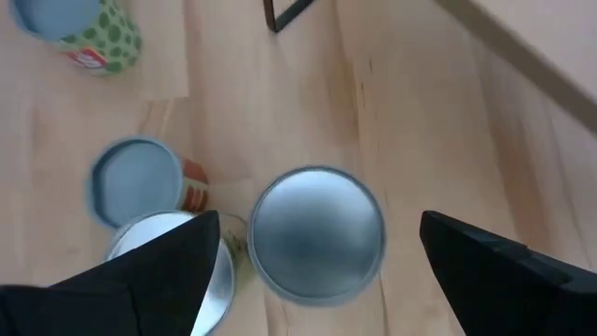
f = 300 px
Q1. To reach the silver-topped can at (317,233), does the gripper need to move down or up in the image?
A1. Down.

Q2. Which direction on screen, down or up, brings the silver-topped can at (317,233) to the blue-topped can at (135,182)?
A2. Up.

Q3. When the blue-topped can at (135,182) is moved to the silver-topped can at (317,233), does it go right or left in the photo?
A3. Right.

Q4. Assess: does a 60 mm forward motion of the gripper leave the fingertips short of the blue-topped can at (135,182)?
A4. Yes.

